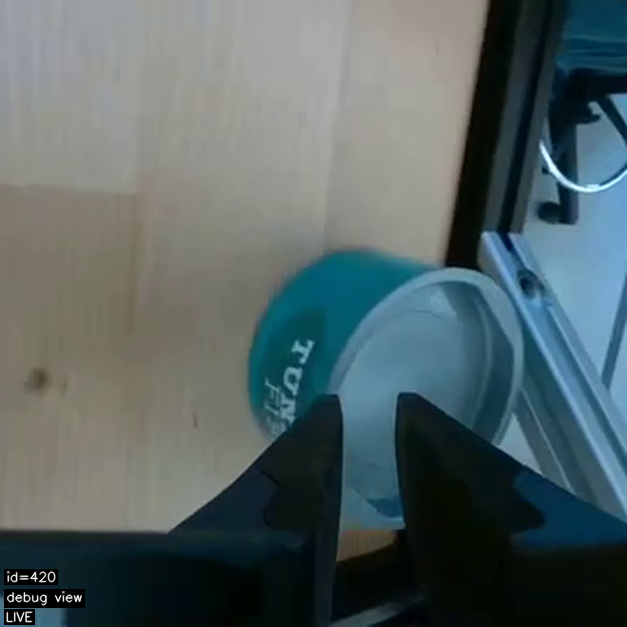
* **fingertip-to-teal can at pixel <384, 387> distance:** 1.2 inches.
